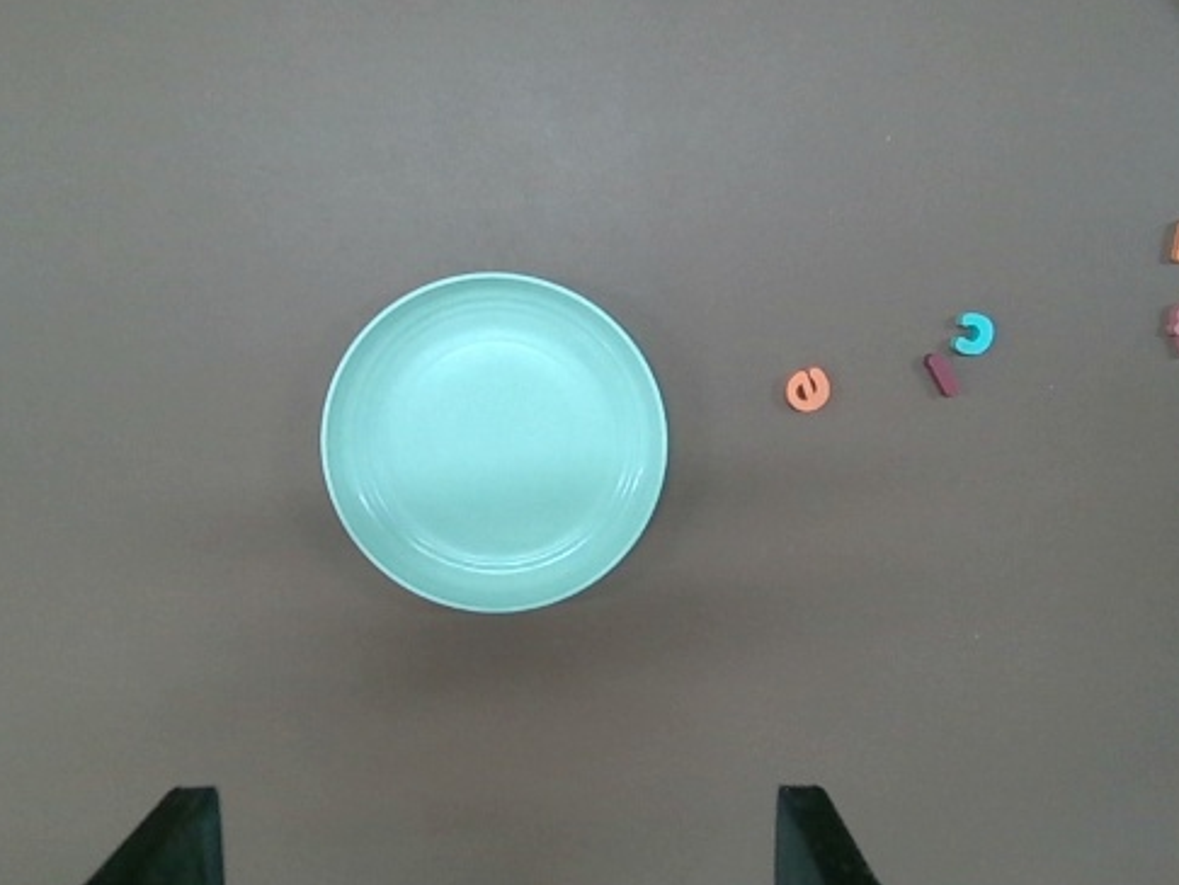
Query: How wide should I open the fingers to get around the plate at [496, 415]? Report lengths in centimetres. Format: JSON
Result: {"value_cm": 19.8}
